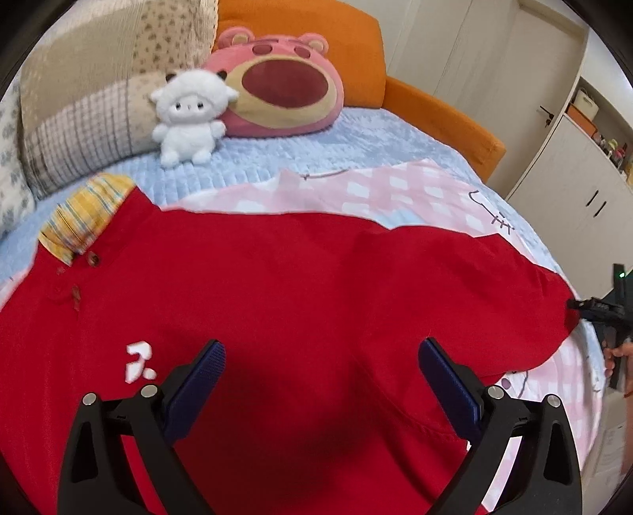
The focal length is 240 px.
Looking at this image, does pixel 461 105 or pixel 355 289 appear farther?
pixel 461 105

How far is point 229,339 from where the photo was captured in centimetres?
16.5

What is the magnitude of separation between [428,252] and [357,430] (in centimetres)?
17.6

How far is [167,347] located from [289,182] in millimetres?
260

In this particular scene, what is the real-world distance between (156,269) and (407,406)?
23.9 centimetres

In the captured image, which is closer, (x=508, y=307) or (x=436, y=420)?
(x=436, y=420)

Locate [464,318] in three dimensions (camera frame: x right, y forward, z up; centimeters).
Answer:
(14.4, 20.6, -4.3)

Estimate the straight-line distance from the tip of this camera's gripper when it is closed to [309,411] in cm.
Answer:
5.9

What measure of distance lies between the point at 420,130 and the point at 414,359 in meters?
0.739

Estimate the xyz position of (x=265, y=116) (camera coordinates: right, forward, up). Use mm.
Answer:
(-97, 381, 295)

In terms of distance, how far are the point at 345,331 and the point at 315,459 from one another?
0.098 m

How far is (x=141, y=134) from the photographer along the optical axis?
287mm

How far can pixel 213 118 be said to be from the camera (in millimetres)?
325

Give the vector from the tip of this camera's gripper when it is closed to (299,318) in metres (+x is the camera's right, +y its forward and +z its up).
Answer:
(-0.013, 0.054, 0.001)

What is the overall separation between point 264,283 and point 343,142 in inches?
16.76

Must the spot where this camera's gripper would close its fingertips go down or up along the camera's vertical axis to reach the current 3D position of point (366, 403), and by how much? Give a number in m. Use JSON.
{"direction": "down", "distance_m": 0.056}

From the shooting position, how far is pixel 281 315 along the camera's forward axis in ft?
0.604

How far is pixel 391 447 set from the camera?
0.137 meters

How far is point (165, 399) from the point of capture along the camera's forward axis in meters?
0.063

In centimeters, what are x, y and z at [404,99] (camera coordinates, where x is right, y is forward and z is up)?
(29.1, 62.9, 58.6)

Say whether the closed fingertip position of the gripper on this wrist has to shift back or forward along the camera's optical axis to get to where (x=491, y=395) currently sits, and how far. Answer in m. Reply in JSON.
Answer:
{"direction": "back", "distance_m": 0.069}

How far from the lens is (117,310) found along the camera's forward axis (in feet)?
0.514

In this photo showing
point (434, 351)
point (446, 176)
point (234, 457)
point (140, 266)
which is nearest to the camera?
point (434, 351)

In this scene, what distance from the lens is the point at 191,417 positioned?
0.072 meters

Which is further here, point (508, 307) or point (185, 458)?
point (508, 307)

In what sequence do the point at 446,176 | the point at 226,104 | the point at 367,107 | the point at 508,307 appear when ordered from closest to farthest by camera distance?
the point at 508,307 → the point at 226,104 → the point at 446,176 → the point at 367,107

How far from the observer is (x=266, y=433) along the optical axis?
13.1 centimetres
